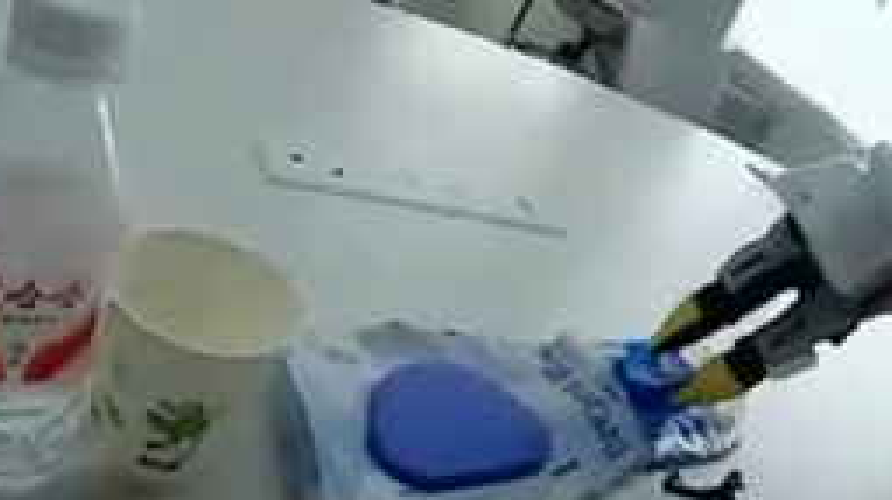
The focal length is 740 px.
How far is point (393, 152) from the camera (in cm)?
62.9
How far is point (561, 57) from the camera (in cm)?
310.2
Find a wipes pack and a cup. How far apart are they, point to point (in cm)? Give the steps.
Wipes pack: pixel (456, 442), depth ~ 34.8 cm
Cup: pixel (180, 351), depth ~ 22.0 cm
Difference in the image plane ~ 11.7 cm
Depth difference = 34.8 - 22.0 = 12.8 cm
Total distance = sqrt(difference in the image plane**2 + depth difference**2) = sqrt(11.7**2 + 12.8**2) = 17.3 cm
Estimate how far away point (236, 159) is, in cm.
50.6
